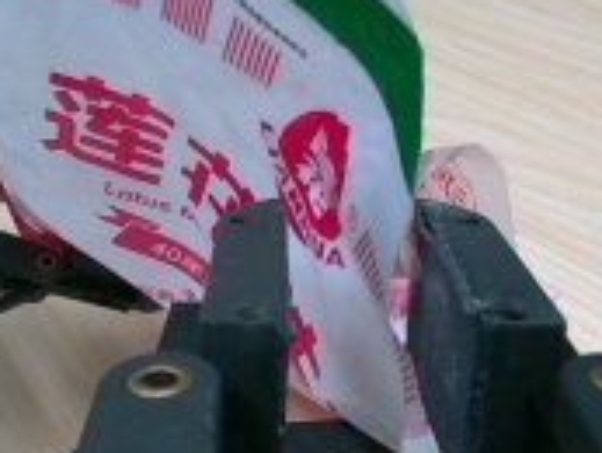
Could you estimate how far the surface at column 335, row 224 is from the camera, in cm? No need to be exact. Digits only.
13
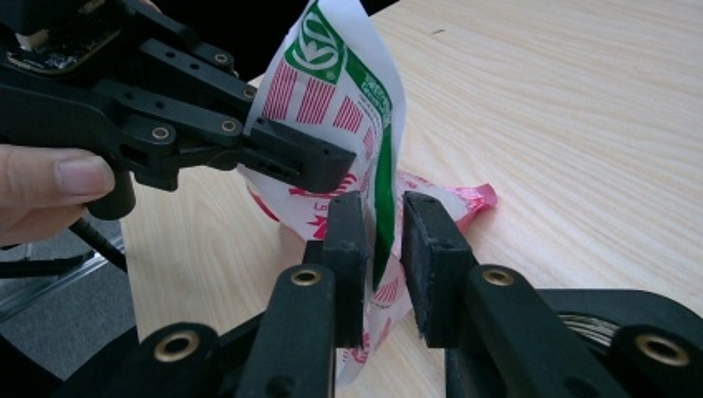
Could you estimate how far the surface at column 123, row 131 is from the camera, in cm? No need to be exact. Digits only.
12
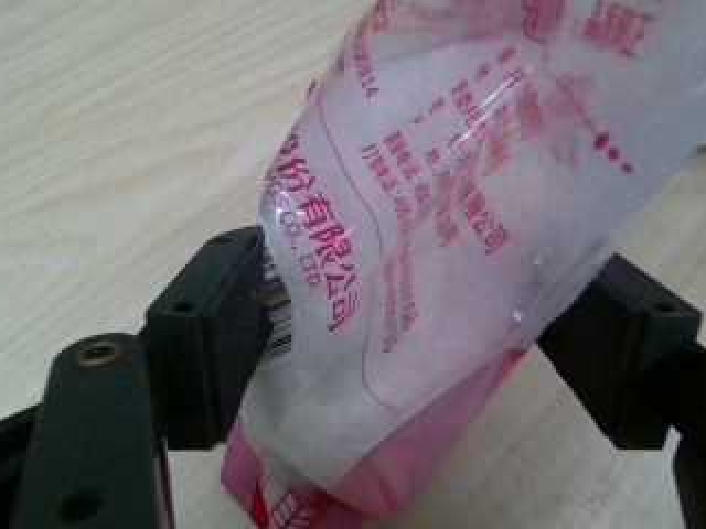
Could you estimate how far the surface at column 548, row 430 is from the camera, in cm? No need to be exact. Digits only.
12
